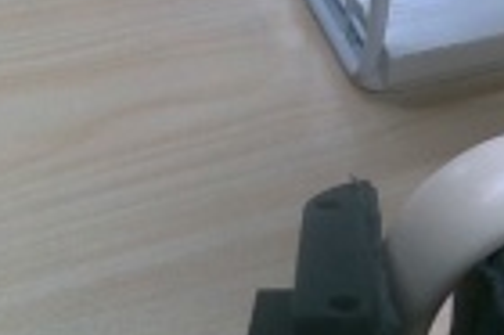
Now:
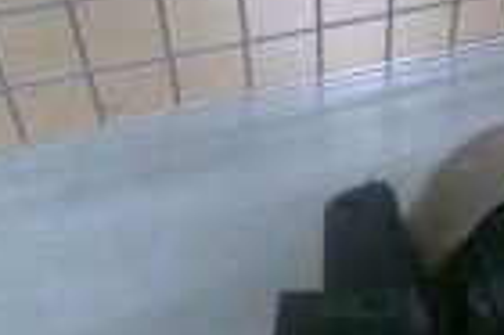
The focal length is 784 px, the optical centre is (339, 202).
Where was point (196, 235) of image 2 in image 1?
out of view
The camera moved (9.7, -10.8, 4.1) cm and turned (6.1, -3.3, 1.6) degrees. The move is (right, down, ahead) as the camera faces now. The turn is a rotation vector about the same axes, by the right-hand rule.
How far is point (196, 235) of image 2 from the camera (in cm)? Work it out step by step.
Match in image 1: out of view, so can't triangulate
Depth by eye ~ 22.6 cm
